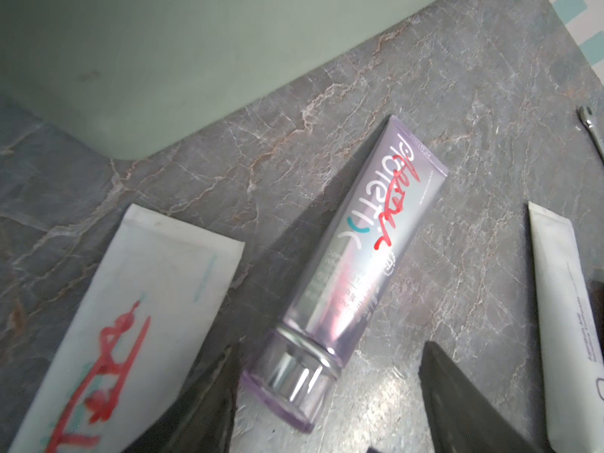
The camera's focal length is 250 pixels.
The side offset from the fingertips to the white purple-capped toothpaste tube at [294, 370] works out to 1.2 cm left.
